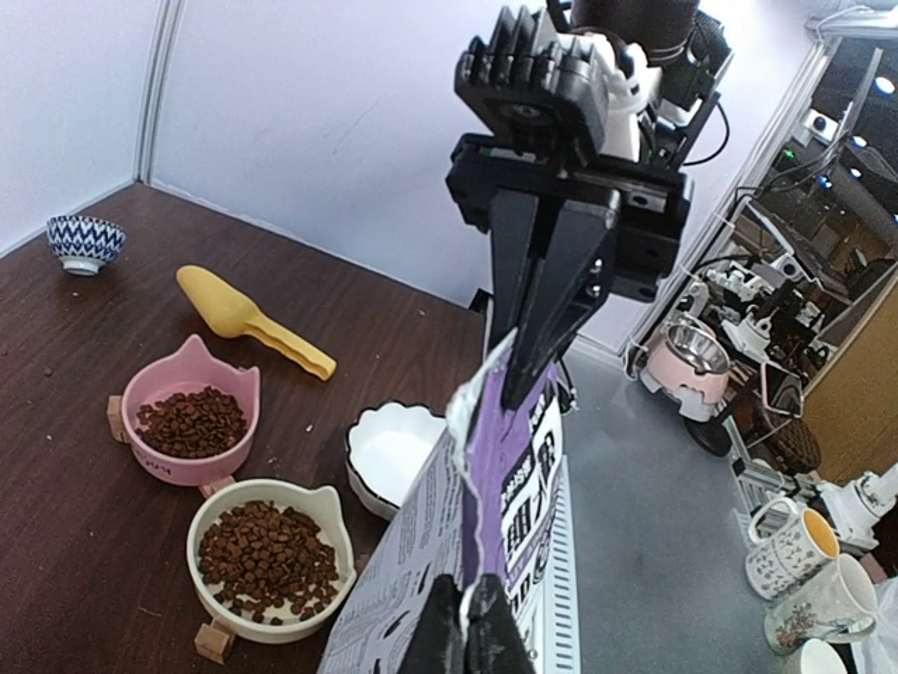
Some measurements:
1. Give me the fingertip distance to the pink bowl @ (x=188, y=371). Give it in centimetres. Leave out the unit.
41.3
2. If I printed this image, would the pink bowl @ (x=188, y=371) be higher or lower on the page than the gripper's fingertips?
higher
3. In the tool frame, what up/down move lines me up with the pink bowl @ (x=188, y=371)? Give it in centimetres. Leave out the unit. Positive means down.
9.8
